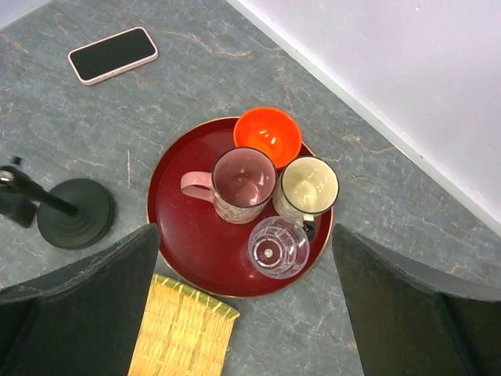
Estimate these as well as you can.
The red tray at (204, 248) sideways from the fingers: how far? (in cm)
The TCP must translate sideways to align with the red tray at (204, 248), by 6.8 centimetres to the left.

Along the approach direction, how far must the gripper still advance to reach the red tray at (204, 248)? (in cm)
Looking down the gripper's axis, the fingertips are behind the red tray at (204, 248) by 16.3 centimetres.

